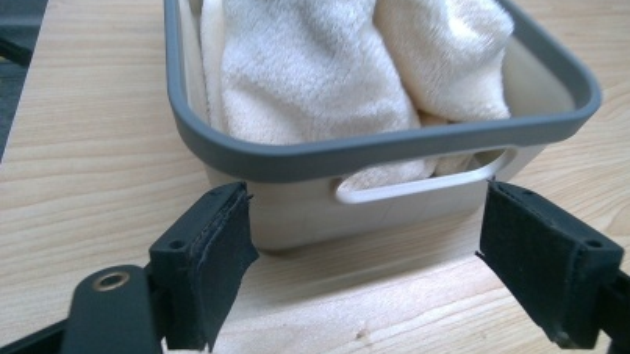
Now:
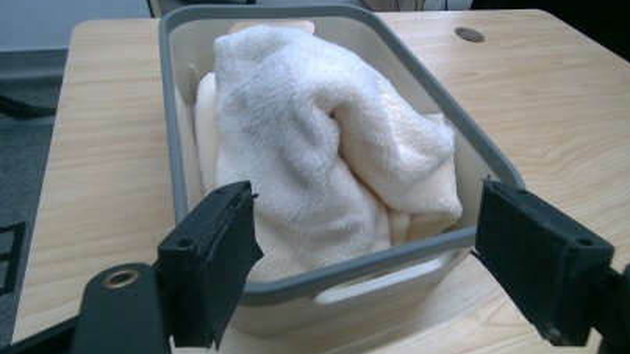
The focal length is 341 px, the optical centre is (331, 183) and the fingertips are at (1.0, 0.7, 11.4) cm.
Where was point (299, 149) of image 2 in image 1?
[326, 0]
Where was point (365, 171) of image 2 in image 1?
[402, 52]
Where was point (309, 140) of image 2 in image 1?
out of view
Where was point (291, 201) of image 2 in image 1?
[312, 75]
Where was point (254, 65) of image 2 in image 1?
out of view
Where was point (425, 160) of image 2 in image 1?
[480, 39]
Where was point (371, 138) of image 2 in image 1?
out of view
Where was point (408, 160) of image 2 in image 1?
[460, 34]
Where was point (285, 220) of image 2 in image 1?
[303, 100]
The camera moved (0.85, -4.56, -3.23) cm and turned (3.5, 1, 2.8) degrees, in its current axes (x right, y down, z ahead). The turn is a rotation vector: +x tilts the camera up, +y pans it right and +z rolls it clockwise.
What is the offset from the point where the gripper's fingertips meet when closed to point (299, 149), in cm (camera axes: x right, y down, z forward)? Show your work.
Same point in image 1: (326, 0)
Lens distortion: small
Without the rotation = (326, 0) rotated by (-3.5, -1, -2.8) degrees = (312, 26)
Shift in y = 26 - 149 = -123 px
Pixels from centre = 26 - 183 = -157 px
Depth = (focal length * move down - pixels from centre * move ahead) / shift = (341 * (-4.56) - (-157) * (-3.23)) / (-123) = (-1554.96 - 507.11) / (-123) = -2062.07 / (-123) = 16.8 cm
Right of the camera = (x - centre x) * depth / focal length = (299 - 331) * 16.8 / 341 = -1.6 cm
Down from the camera = (y - centre y) * depth / focal length = (149 - 183) * 16.8 / 341 = -1.7 cm
From the fingertips = (right, down, depth) - fingertips = (-1.6, -1.7, 16.8) - (1.0, 0.7, 11.4) = (-2.6, -2.4, 5.4) cm
Would the fingertips close on that exact spot? no
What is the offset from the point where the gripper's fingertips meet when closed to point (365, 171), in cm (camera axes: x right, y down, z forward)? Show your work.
Same point in image 1: (402, 52)
Lens distortion: small
Without the rotation = (402, 52) rotated by (-3.5, -1, -2.8) degrees = (389, 73)
Shift in y = 73 - 171 = -98 px
Pixels from centre = 73 - 183 = -110 px
Depth = (focal length * move down - pixels from centre * move ahead) / shift = (341 * (-4.56) - (-110) * (-3.23)) / (-98) = (-1554.96 - 355.3) / (-98) = -1910.26 / (-98) = 19.5 cm
Right of the camera = (x - centre x) * depth / focal length = (365 - 331) * 19.5 / 341 = 1.9 cm
Down from the camera = (y - centre y) * depth / focal length = (171 - 183) * 19.5 / 341 = -0.7 cm
From the fingertips = (right, down, depth) - fingertips = (1.9, -0.7, 19.5) - (1.0, 0.7, 11.4) = (0.9, -1.4, 8.1) cm
Would the fingertips close on that exact spot? no
